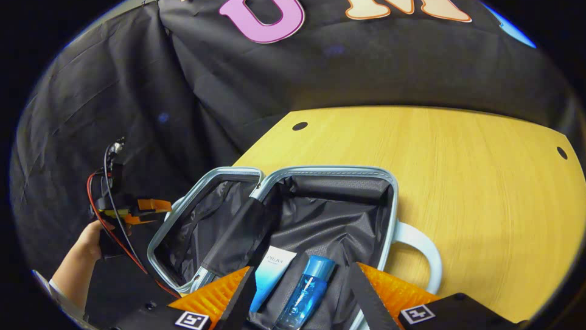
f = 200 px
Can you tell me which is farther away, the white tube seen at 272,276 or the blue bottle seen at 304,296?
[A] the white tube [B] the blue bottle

[A]

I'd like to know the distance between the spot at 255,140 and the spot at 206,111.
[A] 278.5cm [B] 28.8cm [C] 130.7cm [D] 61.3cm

[B]

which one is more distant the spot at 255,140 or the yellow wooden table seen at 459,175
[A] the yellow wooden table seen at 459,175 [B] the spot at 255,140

[B]

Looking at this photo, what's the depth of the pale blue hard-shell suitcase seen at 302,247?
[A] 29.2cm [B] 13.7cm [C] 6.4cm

[A]

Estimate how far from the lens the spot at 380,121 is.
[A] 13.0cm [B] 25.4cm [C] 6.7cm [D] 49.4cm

[D]

